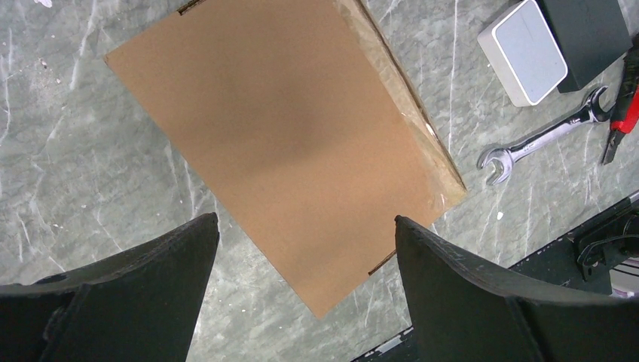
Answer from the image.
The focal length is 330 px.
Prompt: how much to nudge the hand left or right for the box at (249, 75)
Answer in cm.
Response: Should be 4.7 centimetres left.

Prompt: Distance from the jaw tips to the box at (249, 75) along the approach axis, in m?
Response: Around 0.134 metres to go.

